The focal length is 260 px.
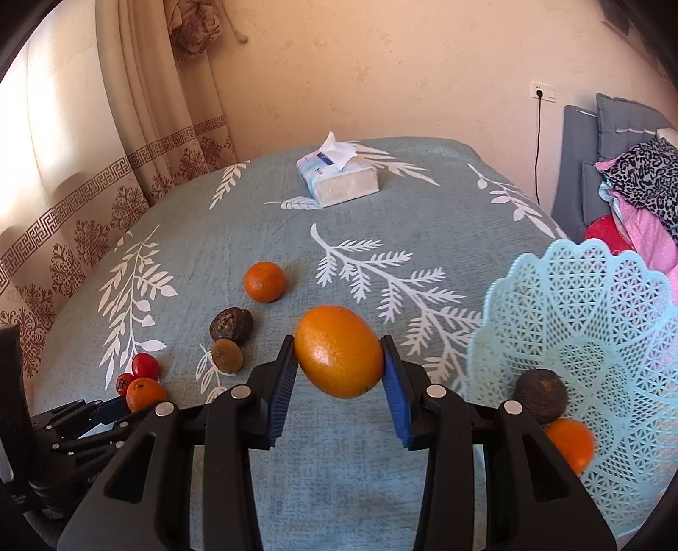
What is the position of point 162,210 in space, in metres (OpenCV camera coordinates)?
(-0.409, -0.159, 0.502)

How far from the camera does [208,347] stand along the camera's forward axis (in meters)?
0.216

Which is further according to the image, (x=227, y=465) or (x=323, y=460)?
(x=323, y=460)

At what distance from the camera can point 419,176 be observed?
386 mm

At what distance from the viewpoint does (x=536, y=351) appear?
14.5 cm

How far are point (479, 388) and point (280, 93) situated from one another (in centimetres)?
120.3

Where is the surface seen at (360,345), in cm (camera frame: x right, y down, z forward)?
(1.0, 2.7, 10.3)

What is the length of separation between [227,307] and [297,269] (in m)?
0.083

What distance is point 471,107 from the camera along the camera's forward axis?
87.2 cm

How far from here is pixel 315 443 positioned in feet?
0.468

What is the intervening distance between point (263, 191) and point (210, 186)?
169 millimetres

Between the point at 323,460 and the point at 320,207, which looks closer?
the point at 323,460

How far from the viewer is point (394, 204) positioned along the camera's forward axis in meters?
0.331

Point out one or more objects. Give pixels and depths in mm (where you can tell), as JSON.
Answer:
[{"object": "dark wrinkled fruit", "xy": [541, 394], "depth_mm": 107}, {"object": "tissue pack", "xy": [339, 180], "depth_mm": 339}, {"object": "small orange", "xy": [570, 443]}, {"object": "pale blue lattice basket", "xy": [593, 305]}, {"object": "mandarin", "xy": [266, 281], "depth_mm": 230}, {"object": "small brown fruit", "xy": [228, 355], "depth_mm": 183}]

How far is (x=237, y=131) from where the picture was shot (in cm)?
100.8

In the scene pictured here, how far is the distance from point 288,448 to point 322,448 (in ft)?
0.073

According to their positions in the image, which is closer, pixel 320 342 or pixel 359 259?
pixel 320 342

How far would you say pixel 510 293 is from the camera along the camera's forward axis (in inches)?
5.78
